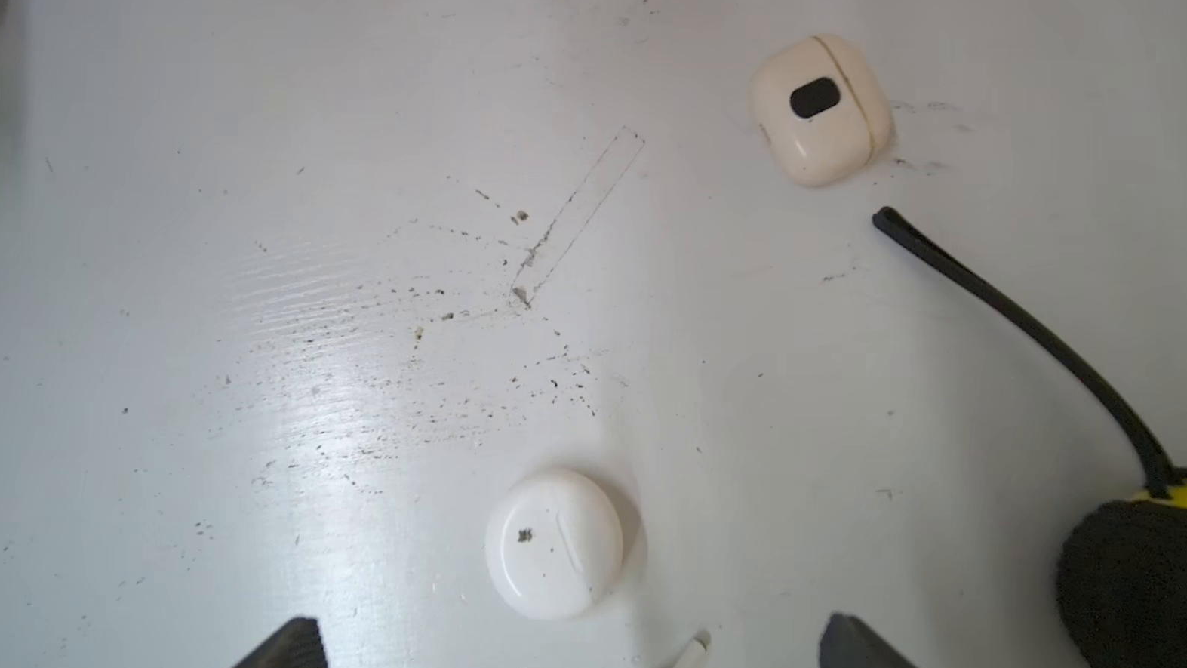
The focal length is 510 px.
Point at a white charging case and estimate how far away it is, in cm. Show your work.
Location: (821, 105)
Endpoints: (788, 48), (854, 171)
Span in pixels = sqrt((854 - 788)**2 + (171 - 48)**2) = 140 px
True span ~ 5.3 cm
Distance = focal length * true span / span in pixels = 510 * 5.3 / 140 = 19.3 cm
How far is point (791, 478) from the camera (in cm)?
19.8
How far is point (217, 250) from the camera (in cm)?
21.9
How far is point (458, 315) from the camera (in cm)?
21.1
